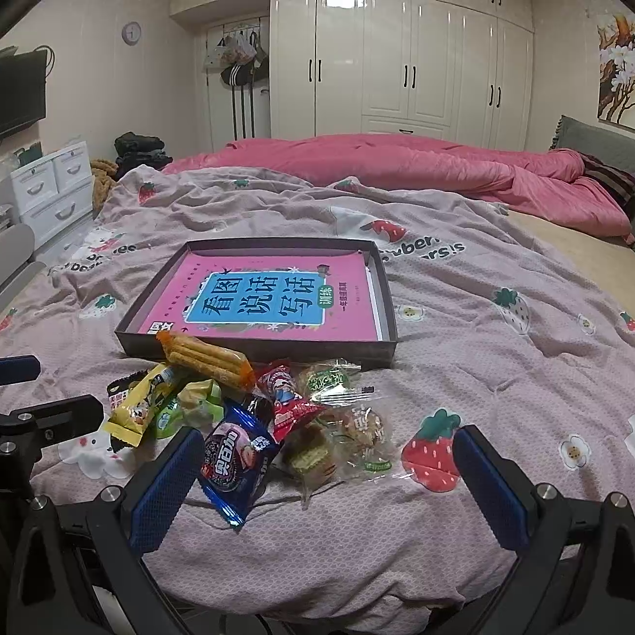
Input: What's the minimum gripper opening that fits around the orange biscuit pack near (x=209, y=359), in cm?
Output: 2.6 cm
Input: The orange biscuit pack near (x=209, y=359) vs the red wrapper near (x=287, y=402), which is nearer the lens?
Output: the red wrapper
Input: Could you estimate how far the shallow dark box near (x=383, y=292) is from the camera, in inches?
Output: 14.1 in
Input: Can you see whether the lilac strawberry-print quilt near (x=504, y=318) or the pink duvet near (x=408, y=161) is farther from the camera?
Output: the pink duvet
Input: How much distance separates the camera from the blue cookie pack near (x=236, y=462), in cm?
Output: 18.9 cm
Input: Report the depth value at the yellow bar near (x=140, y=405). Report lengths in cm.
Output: 20.2 cm
